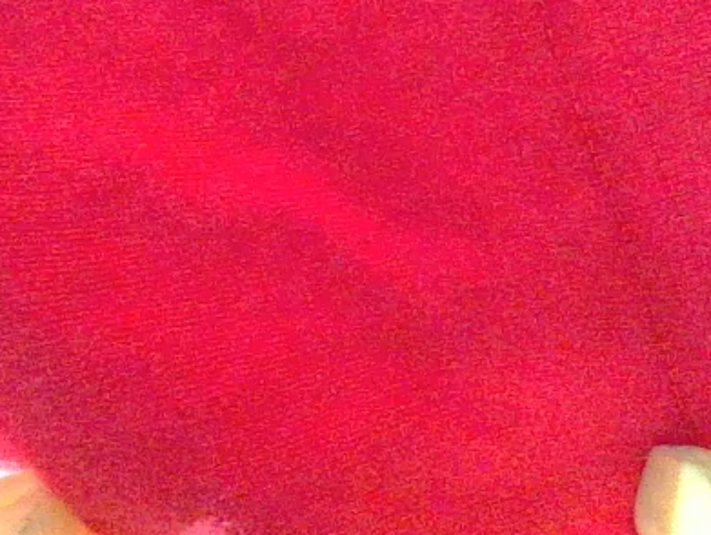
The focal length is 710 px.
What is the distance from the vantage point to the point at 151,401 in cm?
8.5

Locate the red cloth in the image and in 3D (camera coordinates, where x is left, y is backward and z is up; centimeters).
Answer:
(322,137), at (0.4, -7.9, 1.5)

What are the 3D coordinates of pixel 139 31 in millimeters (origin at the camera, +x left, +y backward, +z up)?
(23, -73, 25)

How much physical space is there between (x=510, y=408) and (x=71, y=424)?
52 mm

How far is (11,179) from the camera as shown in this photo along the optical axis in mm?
77

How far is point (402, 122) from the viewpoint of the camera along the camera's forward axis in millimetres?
78

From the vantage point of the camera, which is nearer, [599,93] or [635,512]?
[599,93]

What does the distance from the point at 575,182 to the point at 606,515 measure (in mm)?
44

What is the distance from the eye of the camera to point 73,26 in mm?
73

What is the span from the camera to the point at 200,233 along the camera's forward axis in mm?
82

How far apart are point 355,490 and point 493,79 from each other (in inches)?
2.08

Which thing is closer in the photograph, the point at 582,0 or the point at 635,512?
the point at 582,0

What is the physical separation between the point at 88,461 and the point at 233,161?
40mm

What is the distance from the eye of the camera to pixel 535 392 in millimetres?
88

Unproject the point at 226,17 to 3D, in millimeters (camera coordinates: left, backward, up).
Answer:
(14, -74, 27)

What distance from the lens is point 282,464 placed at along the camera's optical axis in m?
0.089

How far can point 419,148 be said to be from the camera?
0.079 metres
